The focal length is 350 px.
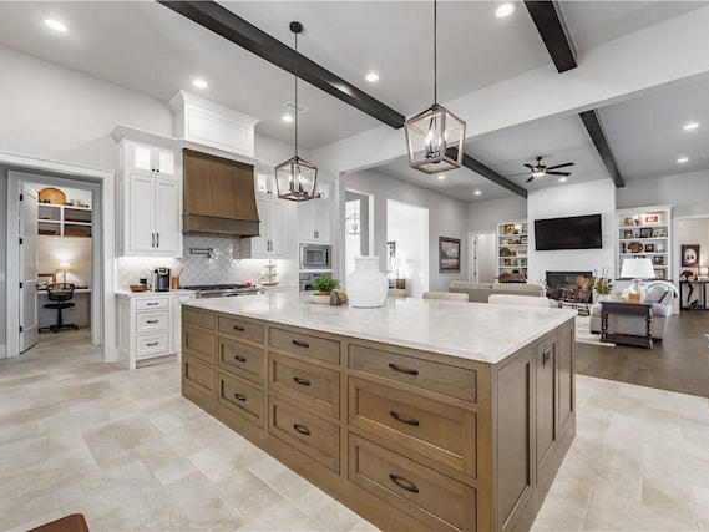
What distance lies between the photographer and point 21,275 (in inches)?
189

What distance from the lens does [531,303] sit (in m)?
2.81

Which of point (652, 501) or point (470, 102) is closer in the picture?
point (652, 501)

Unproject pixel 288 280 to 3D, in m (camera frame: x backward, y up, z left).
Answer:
(-5.86, -0.25, 1.09)

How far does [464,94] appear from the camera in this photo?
4.32 metres

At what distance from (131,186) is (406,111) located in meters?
3.59

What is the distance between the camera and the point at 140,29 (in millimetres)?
3247

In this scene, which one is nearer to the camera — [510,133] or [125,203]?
[125,203]

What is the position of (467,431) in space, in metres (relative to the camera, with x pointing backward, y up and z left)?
(-1.26, -0.60, -0.41)

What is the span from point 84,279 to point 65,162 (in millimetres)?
3674

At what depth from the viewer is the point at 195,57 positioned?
12.1ft

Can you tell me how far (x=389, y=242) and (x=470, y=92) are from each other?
6080 millimetres

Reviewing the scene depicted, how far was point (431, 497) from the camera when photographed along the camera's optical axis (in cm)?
138

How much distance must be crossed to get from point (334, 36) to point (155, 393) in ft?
12.1

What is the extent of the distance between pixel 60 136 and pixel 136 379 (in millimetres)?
2810

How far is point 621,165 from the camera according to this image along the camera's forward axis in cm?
731

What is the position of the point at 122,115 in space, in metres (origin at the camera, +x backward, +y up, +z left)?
(-4.35, 1.85, 2.84)

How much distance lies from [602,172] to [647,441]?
7350 millimetres

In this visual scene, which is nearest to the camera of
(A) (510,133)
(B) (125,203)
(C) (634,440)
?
(C) (634,440)

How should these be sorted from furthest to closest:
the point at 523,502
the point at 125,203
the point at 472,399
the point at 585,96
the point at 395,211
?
the point at 395,211
the point at 125,203
the point at 585,96
the point at 523,502
the point at 472,399

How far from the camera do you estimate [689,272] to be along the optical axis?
358 inches

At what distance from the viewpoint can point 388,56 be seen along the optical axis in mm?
3590

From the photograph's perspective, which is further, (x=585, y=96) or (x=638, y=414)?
(x=585, y=96)
